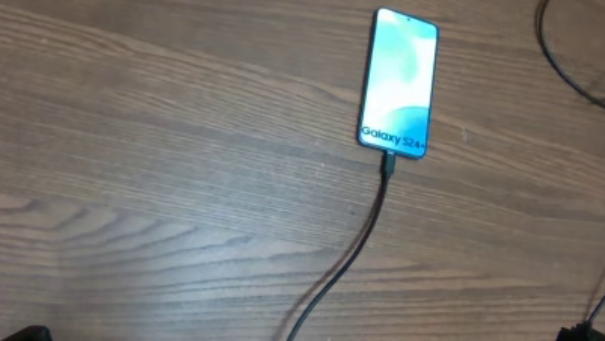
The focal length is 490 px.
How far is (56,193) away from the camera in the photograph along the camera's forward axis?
0.401 meters

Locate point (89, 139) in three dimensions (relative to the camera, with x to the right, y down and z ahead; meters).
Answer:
(-0.182, -0.026, 0.418)

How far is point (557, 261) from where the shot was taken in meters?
0.537

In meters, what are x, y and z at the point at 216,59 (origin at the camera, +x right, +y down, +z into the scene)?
(-0.082, -0.105, 0.468)

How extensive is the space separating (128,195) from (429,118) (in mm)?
308

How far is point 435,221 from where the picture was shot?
0.502m

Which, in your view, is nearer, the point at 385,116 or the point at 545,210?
the point at 385,116

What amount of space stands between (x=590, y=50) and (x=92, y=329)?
0.646 metres

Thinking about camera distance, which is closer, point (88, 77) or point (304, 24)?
point (88, 77)

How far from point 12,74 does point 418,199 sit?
390mm

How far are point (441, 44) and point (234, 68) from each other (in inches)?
9.40

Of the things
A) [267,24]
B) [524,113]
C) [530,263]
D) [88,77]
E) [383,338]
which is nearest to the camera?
[88,77]

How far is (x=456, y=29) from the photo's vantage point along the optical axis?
0.565 m

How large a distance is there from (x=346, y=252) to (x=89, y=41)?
0.992 ft

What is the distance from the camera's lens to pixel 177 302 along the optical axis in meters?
0.411

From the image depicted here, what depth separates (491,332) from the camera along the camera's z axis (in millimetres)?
493

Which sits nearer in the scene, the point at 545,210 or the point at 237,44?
the point at 237,44

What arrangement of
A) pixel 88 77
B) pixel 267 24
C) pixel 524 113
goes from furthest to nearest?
pixel 524 113 > pixel 267 24 > pixel 88 77

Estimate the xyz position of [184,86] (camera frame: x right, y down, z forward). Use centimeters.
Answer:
(-10.9, -7.7, 45.3)

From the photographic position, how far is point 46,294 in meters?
0.383

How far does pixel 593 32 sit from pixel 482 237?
331mm

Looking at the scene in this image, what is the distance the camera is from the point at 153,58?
1.475 feet

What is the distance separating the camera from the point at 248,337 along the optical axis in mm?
422
